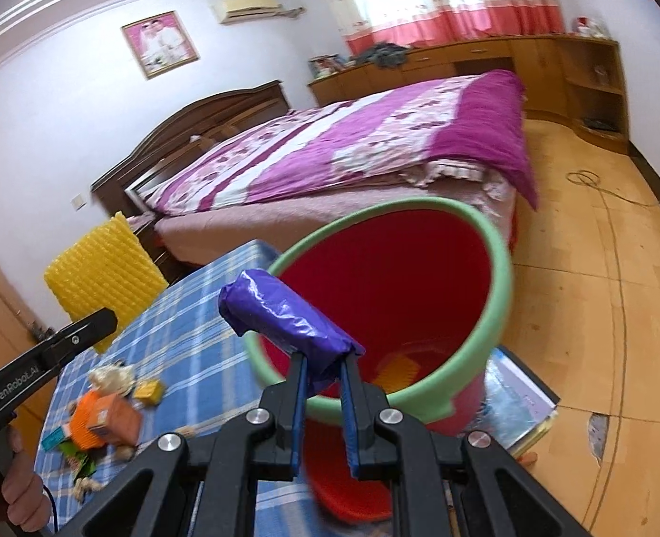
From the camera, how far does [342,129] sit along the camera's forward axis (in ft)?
4.107

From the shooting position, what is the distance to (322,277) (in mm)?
362

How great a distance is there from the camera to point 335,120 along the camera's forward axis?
1.518 m

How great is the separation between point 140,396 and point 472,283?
1.299 ft

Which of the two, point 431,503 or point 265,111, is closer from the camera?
point 431,503

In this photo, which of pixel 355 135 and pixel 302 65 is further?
pixel 302 65

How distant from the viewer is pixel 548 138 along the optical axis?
5.051 ft

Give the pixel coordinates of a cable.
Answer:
[594,183]

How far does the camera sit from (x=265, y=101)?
2.538 meters

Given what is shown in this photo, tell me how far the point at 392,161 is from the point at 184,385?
23.64 inches

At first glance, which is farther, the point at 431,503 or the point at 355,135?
the point at 355,135

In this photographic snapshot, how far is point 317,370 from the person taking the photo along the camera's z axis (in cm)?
11.4

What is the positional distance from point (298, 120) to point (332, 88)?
1173mm

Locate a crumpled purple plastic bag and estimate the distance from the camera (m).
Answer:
[287,323], 0.122 m

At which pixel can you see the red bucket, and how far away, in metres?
(396,290), 0.397 metres

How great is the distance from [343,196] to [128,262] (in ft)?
2.023

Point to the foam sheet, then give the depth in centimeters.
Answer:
[101, 280], 15.8 centimeters

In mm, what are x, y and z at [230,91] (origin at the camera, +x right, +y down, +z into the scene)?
(-895, -1657, 2232)

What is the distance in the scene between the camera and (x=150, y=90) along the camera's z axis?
5.617 ft

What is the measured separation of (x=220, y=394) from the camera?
0.248m

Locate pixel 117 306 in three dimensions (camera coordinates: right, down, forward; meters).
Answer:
(-0.150, 0.024, 0.165)
